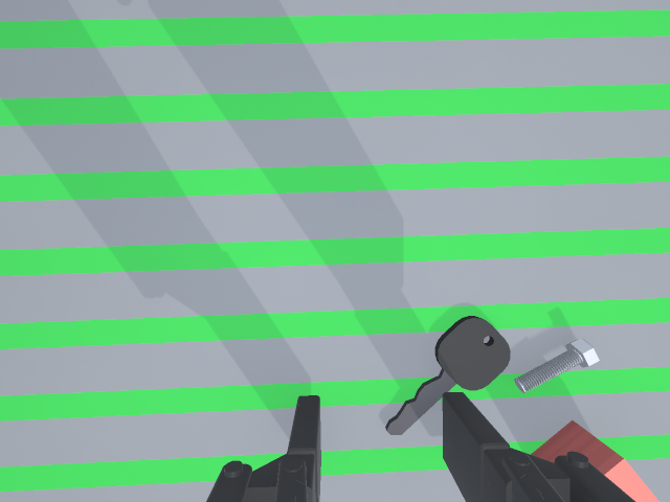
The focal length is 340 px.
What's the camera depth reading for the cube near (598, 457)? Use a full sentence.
In camera coordinates, the cube near (598, 457) has a depth of 11.9 centimeters.

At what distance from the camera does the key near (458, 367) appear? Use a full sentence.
In camera coordinates, the key near (458, 367) has a depth of 13.2 centimeters.

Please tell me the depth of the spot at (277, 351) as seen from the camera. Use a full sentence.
From the viewpoint of this photo, the spot at (277, 351) is 13.3 centimeters away.

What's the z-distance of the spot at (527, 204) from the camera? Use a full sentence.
From the viewpoint of this photo, the spot at (527, 204) is 13.4 centimeters away.

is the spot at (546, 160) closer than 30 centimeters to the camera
yep

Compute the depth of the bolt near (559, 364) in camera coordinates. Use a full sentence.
The z-distance from the camera to the bolt near (559, 364) is 12.9 centimeters.

